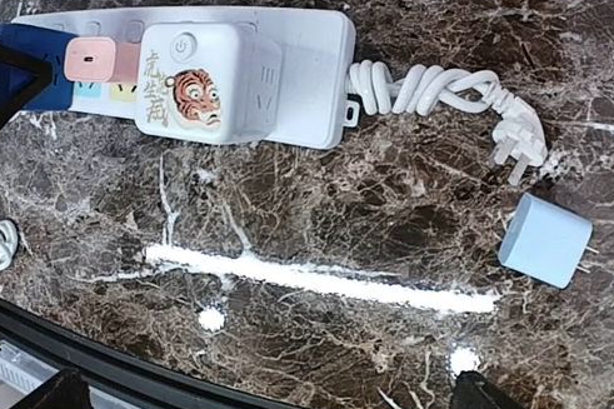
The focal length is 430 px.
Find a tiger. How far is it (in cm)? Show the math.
Position in the image: (194, 98)
Edge pixels: (193, 70), (193, 125)
Size in the image = 125 − 70 = 55 px
True size ≈ 2.6 cm
Depth = focal length × true size / size in the image = 430 × 2.6 / 55 = 20.3 cm
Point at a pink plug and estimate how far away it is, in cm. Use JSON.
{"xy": [94, 58], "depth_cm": 23.4}
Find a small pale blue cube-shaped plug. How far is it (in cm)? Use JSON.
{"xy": [547, 239], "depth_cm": 19.8}
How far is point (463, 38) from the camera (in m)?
0.23
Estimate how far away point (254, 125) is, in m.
0.21
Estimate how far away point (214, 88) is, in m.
0.19
